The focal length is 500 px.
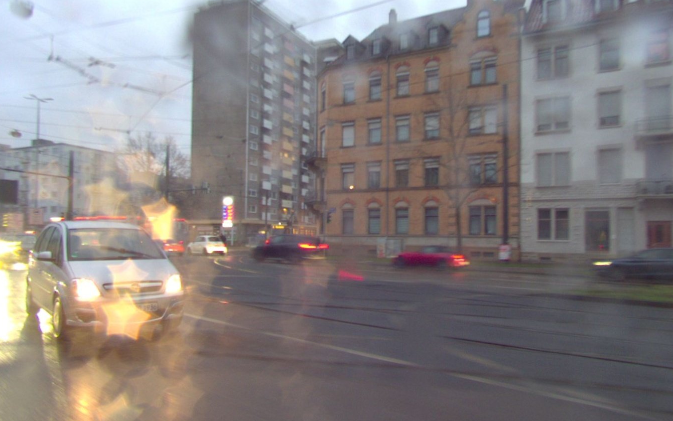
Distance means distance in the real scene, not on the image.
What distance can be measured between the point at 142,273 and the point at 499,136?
30.8m

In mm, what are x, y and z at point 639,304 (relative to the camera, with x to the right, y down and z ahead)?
(6805, 2039, 11107)

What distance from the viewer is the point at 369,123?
129 ft

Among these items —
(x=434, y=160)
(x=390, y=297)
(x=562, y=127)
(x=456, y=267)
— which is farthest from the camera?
(x=562, y=127)

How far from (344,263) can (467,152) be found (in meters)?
11.8

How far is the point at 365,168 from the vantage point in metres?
39.4

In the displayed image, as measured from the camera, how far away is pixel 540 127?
33182 mm

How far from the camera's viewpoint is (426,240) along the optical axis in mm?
36501

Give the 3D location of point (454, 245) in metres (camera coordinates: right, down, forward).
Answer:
(8.39, 2.44, 35.31)

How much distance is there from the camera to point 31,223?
48.0m

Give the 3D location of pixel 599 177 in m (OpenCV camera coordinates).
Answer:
(16.55, -2.04, 31.23)

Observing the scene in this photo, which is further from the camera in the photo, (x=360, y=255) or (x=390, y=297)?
(x=360, y=255)

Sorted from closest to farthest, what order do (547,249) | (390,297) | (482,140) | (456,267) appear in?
(390,297) → (456,267) → (547,249) → (482,140)

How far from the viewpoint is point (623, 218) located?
3057cm

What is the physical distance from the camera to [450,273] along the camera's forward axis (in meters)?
23.7

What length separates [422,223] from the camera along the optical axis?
36.8 m

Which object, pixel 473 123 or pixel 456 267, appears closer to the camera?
pixel 456 267

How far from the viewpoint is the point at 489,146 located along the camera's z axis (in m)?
34.5

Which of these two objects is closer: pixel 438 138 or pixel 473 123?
pixel 438 138

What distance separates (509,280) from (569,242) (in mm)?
6042

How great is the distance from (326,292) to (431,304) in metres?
3.06

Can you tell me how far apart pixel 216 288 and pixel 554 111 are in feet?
89.2

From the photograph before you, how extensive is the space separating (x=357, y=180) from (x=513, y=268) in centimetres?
1586
